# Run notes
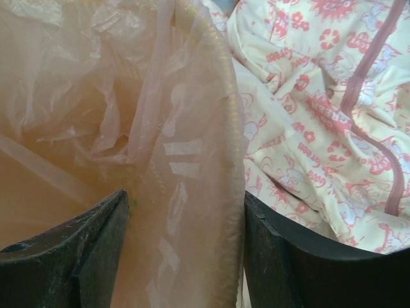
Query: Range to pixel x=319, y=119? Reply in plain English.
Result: Approximately 35.5 cm.
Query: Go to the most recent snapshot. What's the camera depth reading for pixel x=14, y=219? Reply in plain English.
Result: 24.1 cm or so.
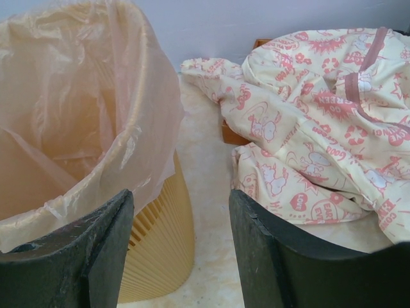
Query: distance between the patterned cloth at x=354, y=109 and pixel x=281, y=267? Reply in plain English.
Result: Straight line: 35.5 cm.
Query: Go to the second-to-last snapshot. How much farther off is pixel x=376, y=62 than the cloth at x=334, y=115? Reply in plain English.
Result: 5.9 cm more distance.
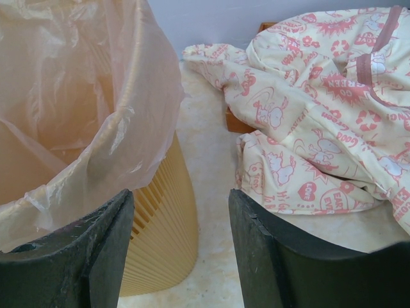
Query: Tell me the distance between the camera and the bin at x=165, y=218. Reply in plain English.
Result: I'd say 24.5 cm.
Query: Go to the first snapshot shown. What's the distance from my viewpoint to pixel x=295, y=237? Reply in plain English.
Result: 8.4 cm, roughly.
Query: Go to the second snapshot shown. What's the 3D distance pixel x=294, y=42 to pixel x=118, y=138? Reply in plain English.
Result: Best guess: 51.3 cm.
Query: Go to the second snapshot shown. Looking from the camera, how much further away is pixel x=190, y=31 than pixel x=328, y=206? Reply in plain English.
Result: About 24.4 cm further away.
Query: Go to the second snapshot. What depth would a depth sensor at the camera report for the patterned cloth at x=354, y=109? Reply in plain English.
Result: Estimated at 36.9 cm.
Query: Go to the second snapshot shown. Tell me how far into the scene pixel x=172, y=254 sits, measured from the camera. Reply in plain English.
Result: Roughly 30.3 cm.
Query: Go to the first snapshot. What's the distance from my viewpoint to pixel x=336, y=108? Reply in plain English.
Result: Roughly 34.6 cm from the viewpoint.
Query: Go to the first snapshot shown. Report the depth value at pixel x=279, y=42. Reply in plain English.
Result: It's 41.7 cm away.
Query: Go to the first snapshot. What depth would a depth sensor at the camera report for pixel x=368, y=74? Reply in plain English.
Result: It's 35.7 cm away.
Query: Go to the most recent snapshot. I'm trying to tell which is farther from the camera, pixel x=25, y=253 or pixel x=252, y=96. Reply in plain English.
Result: My answer is pixel x=252, y=96.
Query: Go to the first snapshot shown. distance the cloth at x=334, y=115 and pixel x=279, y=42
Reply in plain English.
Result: About 15.6 cm.
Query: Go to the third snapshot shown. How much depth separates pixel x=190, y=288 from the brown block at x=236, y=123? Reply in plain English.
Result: I'd say 11.9 cm.
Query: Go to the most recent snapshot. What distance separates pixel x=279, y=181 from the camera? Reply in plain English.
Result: It's roughly 36.2 cm from the lens.
